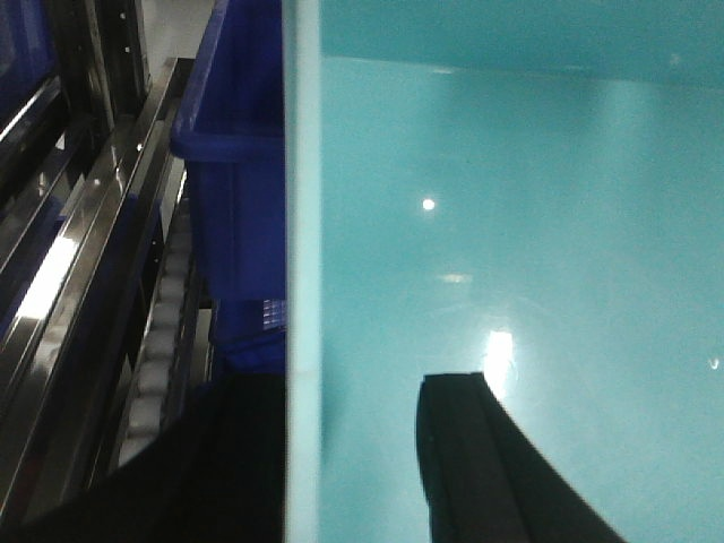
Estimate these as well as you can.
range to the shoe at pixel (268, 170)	not in view
